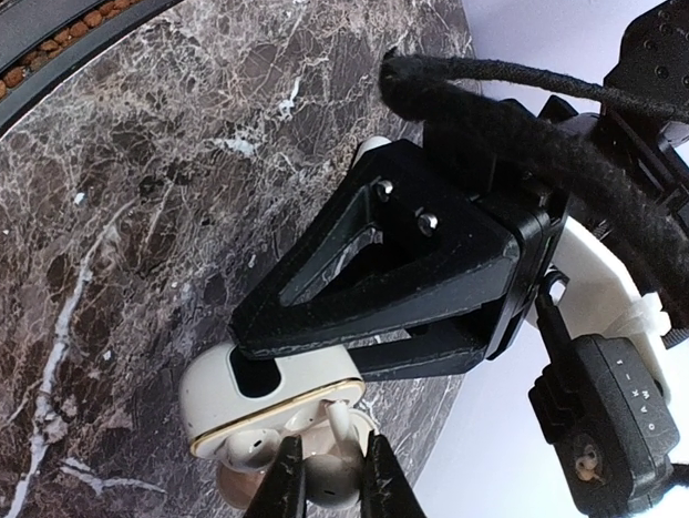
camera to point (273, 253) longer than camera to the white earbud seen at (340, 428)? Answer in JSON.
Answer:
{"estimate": true}
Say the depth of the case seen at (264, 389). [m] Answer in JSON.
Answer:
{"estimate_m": 0.094}
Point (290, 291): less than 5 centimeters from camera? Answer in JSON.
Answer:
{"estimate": false}
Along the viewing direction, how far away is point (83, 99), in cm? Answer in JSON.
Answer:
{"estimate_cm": 11.8}
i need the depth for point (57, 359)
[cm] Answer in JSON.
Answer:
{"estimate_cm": 12.5}
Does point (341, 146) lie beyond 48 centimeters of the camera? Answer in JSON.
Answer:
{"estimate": false}
